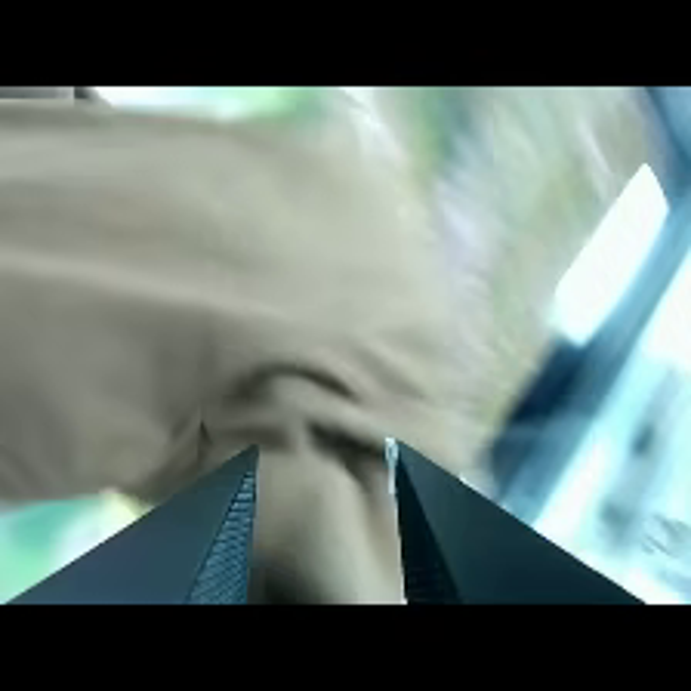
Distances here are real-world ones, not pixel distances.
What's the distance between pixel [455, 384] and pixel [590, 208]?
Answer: 8.0 inches
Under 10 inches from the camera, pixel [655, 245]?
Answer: no
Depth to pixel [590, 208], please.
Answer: 22.8 inches
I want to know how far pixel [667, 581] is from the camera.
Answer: 23.5 inches
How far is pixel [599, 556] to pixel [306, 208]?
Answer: 14.1 inches
